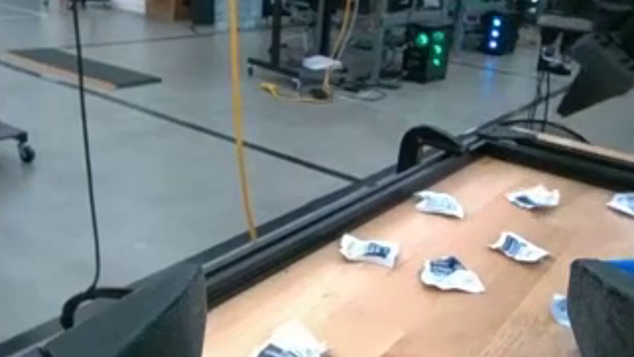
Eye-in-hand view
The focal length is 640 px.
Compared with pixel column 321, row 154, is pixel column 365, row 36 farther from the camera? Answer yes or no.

yes

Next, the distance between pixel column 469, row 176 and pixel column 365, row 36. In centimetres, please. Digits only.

328

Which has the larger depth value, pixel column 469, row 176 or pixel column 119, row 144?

pixel column 119, row 144

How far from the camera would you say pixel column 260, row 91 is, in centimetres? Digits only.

364

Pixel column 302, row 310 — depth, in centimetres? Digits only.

44

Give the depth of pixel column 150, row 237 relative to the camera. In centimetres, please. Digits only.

198

